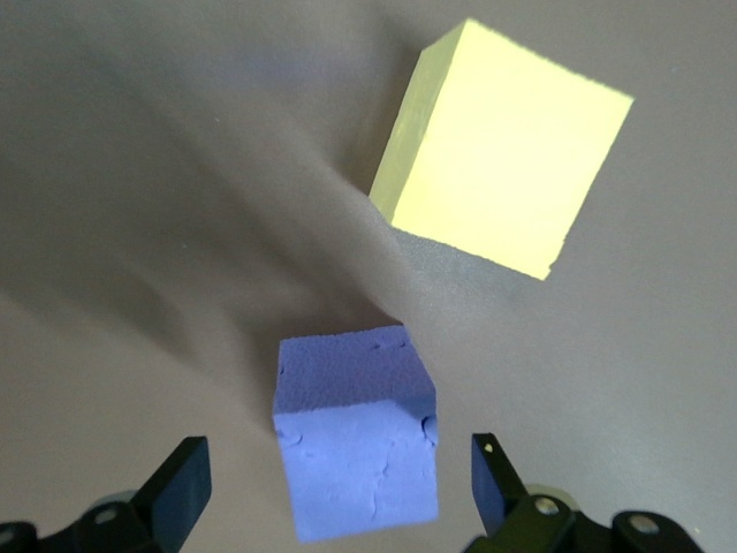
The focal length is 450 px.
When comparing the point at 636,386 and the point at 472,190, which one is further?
the point at 636,386

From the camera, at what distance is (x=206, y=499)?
0.146 metres

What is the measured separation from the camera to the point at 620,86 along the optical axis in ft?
0.641

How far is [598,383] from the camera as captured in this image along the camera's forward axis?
242 mm

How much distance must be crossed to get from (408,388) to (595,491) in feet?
0.589

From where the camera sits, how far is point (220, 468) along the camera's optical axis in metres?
0.227

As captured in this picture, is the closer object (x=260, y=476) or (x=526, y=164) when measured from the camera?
(x=526, y=164)

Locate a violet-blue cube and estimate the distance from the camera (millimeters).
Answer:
(358, 432), 162 millimeters

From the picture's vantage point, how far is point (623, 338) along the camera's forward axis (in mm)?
235

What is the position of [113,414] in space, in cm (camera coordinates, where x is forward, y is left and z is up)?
(20.9, 12.2, -6.4)

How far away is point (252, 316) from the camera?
0.671 ft

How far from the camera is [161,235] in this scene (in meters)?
0.188

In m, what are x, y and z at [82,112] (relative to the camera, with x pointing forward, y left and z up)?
(0.170, 0.112, 0.064)

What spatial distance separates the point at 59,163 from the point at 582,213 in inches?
8.94

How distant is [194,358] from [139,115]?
4.21 inches

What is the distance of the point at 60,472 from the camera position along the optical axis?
0.705 ft

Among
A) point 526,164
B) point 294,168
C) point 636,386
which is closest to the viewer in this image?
point 526,164

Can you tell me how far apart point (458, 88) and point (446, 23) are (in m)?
0.068
